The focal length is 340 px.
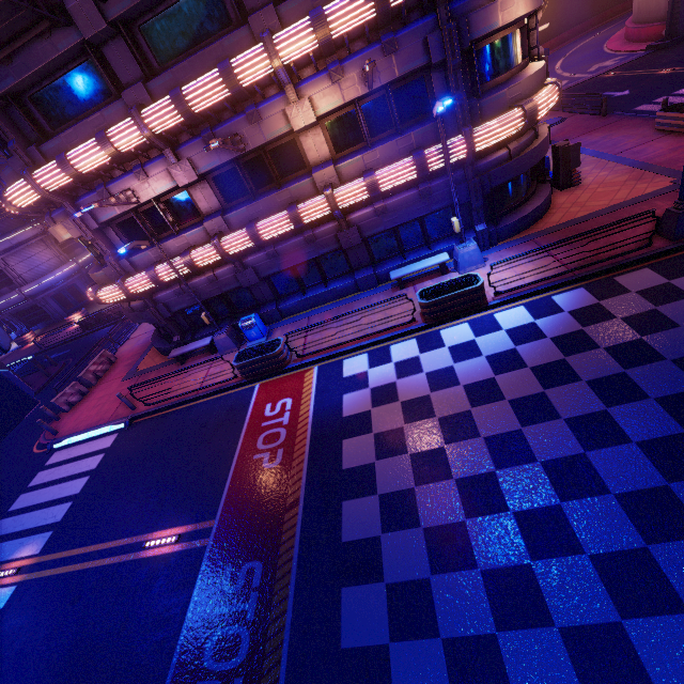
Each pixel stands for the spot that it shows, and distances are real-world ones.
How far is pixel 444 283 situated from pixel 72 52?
48.3ft

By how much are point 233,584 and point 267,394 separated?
20.5ft

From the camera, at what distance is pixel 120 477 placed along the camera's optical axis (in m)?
12.6

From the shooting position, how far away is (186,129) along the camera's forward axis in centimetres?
1209

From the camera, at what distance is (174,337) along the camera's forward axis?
17594 mm

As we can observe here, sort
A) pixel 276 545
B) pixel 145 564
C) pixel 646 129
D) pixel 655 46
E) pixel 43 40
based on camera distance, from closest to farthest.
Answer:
pixel 276 545 → pixel 145 564 → pixel 43 40 → pixel 646 129 → pixel 655 46

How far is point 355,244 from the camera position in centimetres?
1466

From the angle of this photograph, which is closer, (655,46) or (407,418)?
(407,418)

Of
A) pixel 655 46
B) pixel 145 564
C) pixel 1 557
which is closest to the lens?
pixel 145 564

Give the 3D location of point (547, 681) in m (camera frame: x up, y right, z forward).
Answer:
(-4.95, 3.00, 4.98)

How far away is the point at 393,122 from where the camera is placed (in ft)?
41.4

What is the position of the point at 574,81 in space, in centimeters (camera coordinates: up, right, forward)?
(2499, 2232, 3284)

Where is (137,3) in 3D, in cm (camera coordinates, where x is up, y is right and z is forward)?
(1034, -626, 1045)

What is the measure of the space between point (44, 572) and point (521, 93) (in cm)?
2203

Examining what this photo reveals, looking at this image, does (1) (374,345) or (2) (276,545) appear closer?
(2) (276,545)

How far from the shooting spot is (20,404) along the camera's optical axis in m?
4.84

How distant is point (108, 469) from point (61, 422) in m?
7.08

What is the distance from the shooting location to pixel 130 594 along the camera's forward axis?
342 inches

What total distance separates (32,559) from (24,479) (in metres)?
5.85

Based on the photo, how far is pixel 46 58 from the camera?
11.2m

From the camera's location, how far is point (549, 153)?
20406 millimetres

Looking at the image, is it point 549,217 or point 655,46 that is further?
point 655,46

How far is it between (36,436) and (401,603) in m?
20.7
